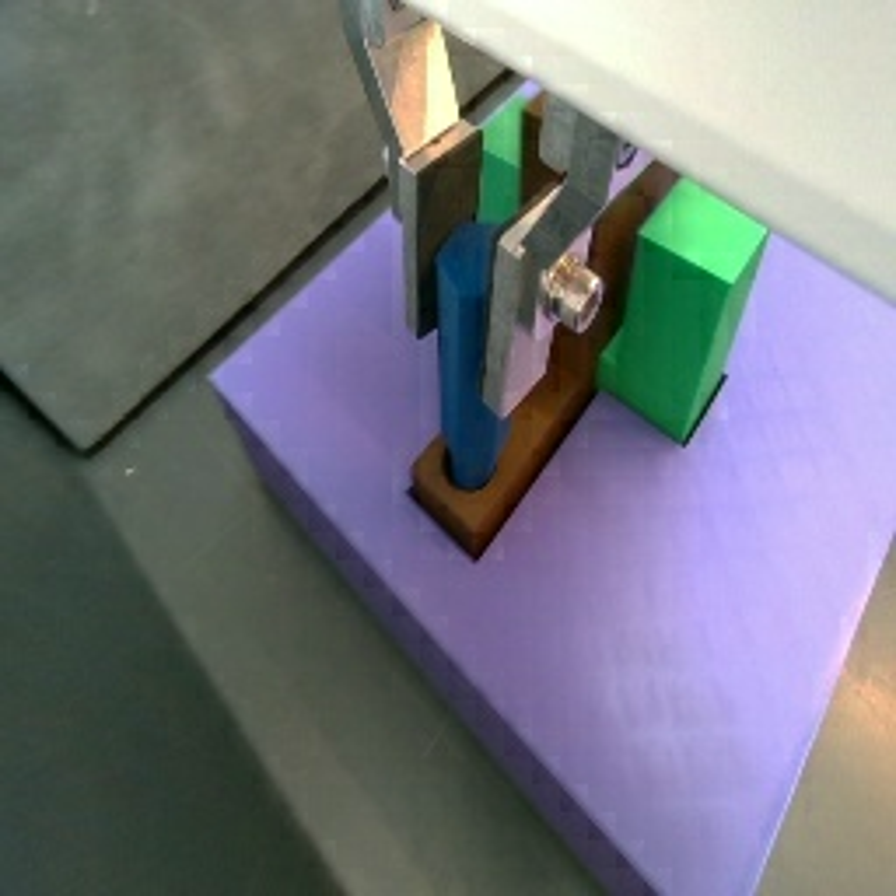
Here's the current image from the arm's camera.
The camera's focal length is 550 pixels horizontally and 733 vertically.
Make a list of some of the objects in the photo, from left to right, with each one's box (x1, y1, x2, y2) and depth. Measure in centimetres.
1. purple box: [214, 217, 896, 896], 16.4 cm
2. brown block: [413, 164, 676, 560], 19.5 cm
3. green block: [480, 98, 525, 224], 19.8 cm
4. green block: [598, 178, 766, 441], 16.0 cm

